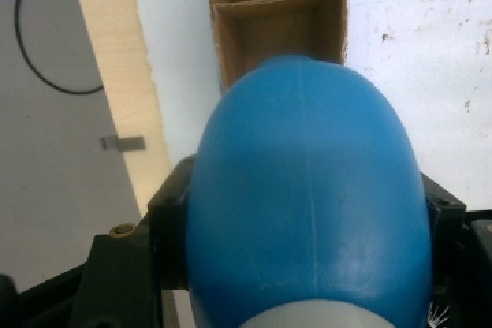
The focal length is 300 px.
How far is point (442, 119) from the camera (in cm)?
39.8
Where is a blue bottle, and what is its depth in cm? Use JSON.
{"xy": [305, 205], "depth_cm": 6.5}
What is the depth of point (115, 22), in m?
0.395
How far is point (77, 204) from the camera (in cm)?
126.1
